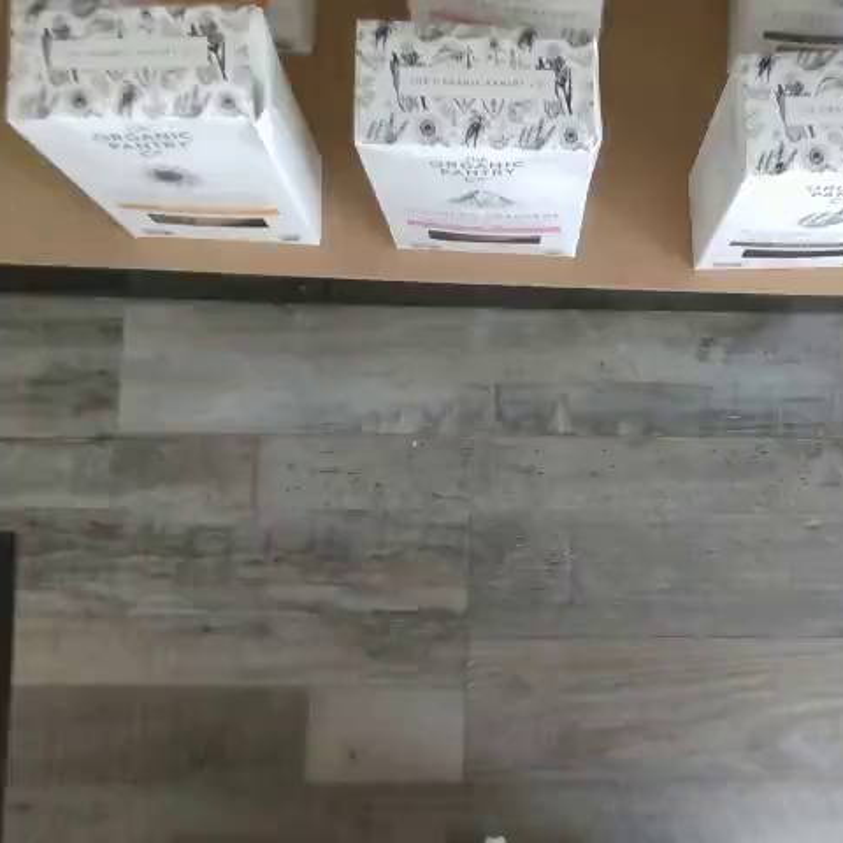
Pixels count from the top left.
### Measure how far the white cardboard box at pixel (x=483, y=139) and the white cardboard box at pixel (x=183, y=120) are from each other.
around 14.7 centimeters

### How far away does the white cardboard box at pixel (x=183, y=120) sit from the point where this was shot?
around 52.4 centimeters

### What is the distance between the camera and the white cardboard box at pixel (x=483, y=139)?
around 52.8 centimeters

